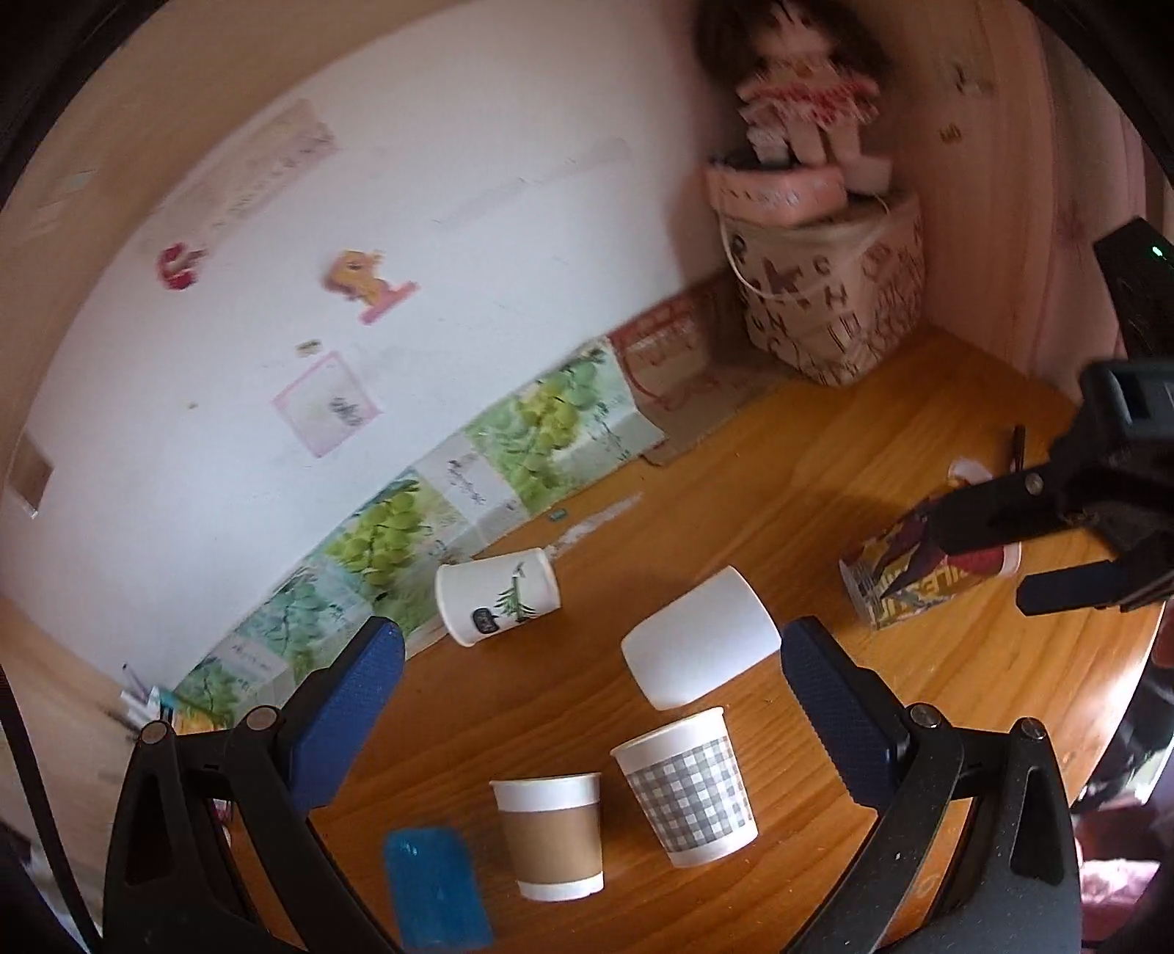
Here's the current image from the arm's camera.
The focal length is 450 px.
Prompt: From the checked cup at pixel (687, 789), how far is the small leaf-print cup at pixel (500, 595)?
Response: About 0.196 m.

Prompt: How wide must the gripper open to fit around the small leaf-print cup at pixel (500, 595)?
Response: About 0.060 m.

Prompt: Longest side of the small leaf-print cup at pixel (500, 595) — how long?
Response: About 0.096 m.

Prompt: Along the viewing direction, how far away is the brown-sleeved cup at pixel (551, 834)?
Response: About 0.204 m.

